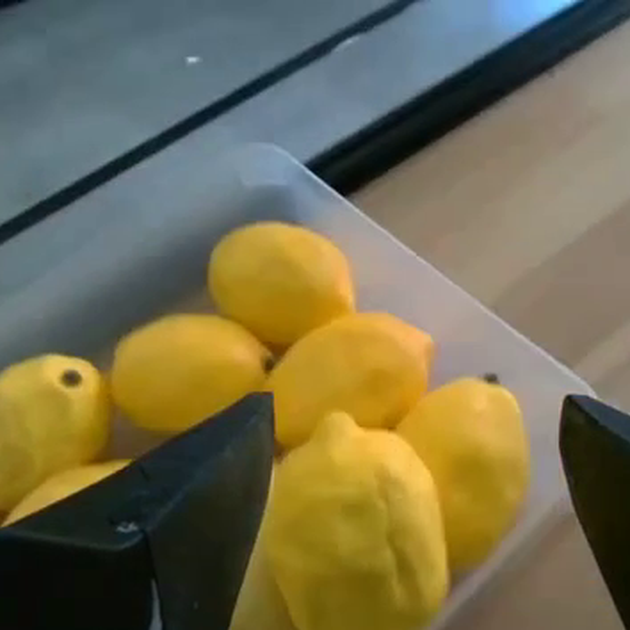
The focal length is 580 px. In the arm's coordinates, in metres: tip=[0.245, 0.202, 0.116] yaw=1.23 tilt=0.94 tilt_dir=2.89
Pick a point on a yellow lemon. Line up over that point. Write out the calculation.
Yellow lemon: pixel (282, 292)
Where the gripper would land: (426, 503)
Error right in the picture ~ -0.051 m
Error up in the picture ~ 0.089 m
Picture right, in the arm's axes = (cos(yaw), sin(yaw)) = (cos(1.23), sin(1.23)) = (0.334, 0.942)
Picture up, in the arm's axes = (-sin(yaw), cos(yaw)) = (-0.942, 0.334)
Move = error right * picture right + error up * picture up = -0.051 * (0.334, 0.942) + 0.089 * (-0.942, 0.334) = (-0.101, -0.018) m
Goal = tip + move = (0.245, 0.202) + (-0.101, -0.018) = (0.144, 0.184) m
Distance to move = sqrt((-0.101)**2 + (-0.018)**2) = 0.103 m
Lined up already (within 0.02 m)? 0.103 >= 0.02, so no
